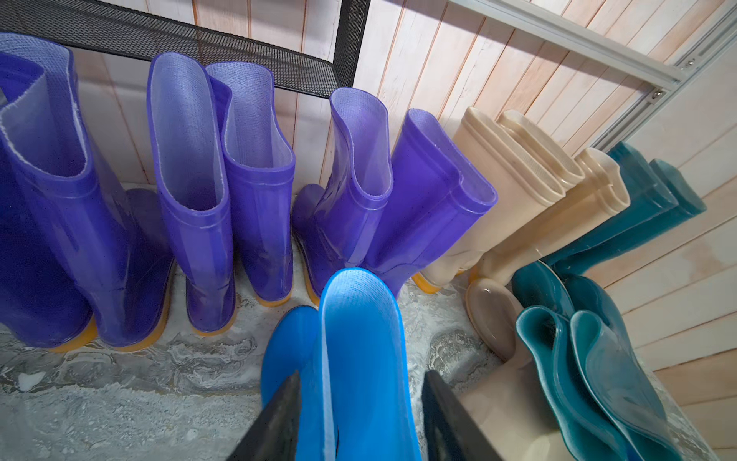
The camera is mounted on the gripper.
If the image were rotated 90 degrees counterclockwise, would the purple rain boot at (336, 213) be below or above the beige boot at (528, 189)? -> Below
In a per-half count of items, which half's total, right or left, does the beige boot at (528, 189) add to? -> Right
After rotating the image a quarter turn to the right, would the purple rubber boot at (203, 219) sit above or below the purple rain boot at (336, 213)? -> Above
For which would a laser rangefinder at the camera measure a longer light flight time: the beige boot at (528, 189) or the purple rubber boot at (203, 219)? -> The beige boot
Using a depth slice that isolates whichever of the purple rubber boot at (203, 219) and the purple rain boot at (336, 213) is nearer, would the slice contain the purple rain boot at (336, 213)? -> No
